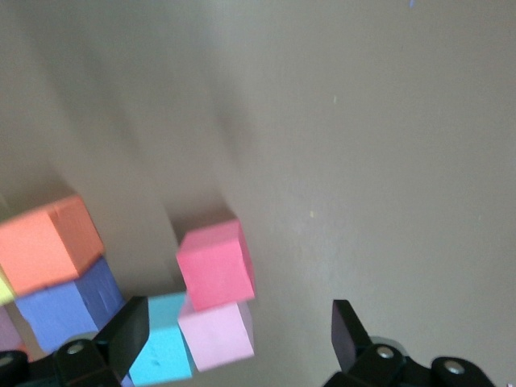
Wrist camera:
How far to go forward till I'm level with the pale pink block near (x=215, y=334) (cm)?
11.7
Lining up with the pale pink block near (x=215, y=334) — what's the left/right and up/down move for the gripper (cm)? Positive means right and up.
(-3.1, -7.6)
